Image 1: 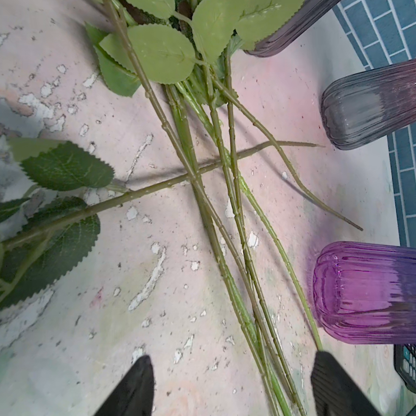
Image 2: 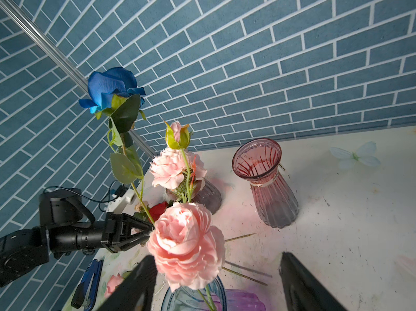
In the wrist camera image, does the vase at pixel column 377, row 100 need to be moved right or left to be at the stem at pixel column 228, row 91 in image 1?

left

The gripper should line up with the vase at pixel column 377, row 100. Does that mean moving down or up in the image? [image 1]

up

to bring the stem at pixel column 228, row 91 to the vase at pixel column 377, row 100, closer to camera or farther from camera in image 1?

farther

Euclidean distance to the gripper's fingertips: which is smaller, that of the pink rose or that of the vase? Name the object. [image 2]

pink rose

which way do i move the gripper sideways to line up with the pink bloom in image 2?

left

